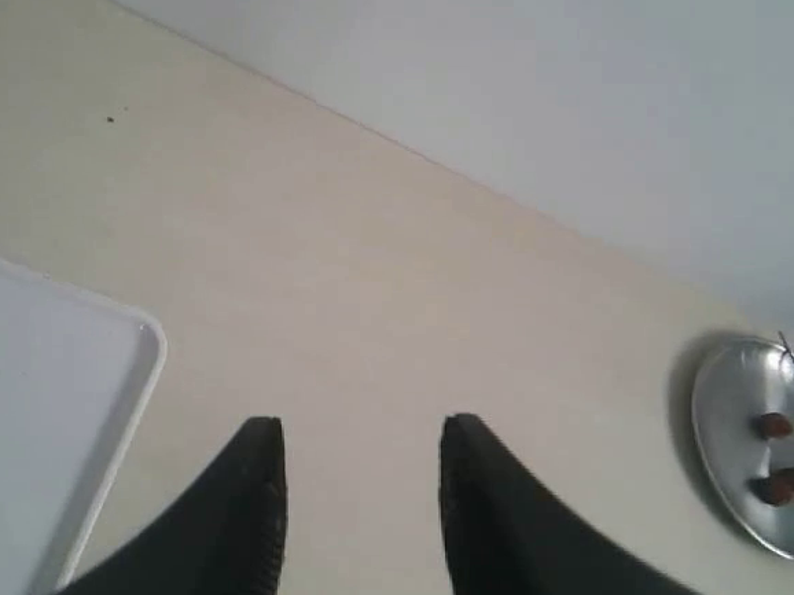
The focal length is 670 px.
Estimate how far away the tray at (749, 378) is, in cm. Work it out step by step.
Actual span ≈ 18.0 cm
Edges: (745, 338), (745, 528)
Span in pixels = 528 − 338 = 190 px
Distance = focal length × actual span ÷ span in pixels = 670 × 18.0 ÷ 190 = 63.5 cm
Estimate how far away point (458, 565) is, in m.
0.105
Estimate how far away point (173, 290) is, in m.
0.498
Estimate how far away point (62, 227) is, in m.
0.488
